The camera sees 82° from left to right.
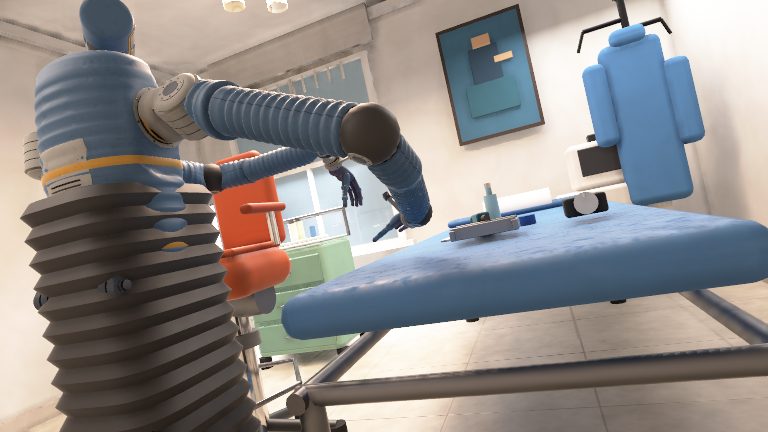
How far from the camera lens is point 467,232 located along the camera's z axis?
1494mm

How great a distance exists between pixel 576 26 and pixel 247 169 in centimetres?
339.6

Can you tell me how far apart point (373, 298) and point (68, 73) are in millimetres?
867

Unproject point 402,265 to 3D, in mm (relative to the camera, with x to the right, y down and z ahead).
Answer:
(54, 144, 1279)

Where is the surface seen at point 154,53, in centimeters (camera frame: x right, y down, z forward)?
(-229.6, -162.6, 440.1)

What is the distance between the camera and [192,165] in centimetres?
157.7

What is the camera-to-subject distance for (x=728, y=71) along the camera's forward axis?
9.027 feet

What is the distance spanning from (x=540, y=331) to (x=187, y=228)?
227.1 cm

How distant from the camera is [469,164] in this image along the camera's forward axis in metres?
4.149

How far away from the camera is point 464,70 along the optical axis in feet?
13.225

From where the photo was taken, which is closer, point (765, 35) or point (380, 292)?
point (380, 292)

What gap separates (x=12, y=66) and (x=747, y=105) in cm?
512.2

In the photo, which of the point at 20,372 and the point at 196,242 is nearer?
the point at 196,242

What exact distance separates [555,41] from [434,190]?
5.527 ft

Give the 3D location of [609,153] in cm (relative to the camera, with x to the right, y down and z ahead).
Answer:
(159.6, -44.2, 311.2)

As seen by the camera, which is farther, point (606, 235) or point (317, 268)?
point (317, 268)

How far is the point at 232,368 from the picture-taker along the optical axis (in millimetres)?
1168

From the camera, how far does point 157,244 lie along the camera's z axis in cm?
101.7

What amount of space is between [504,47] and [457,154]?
1.022 meters

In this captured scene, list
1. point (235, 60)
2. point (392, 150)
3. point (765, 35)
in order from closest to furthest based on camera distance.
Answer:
point (392, 150) → point (765, 35) → point (235, 60)

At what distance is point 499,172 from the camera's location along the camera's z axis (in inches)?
159.98

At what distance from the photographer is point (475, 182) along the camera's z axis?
4.140 meters

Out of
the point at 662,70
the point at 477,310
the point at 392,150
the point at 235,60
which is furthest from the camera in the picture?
the point at 235,60
